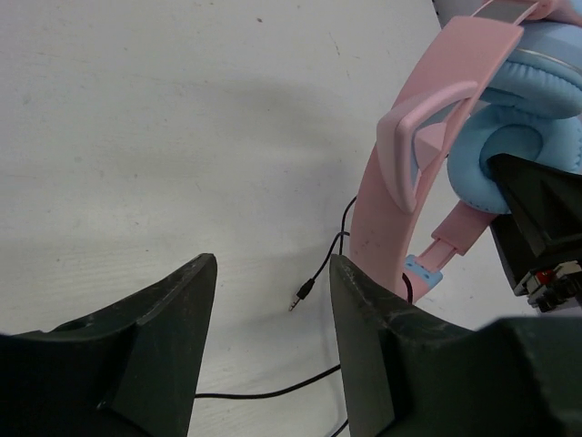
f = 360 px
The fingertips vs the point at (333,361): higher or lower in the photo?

higher

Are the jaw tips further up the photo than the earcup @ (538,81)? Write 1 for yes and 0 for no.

0

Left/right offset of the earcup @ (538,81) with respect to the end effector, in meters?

right 0.141 m

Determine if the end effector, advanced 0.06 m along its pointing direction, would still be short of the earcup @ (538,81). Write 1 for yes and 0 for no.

1

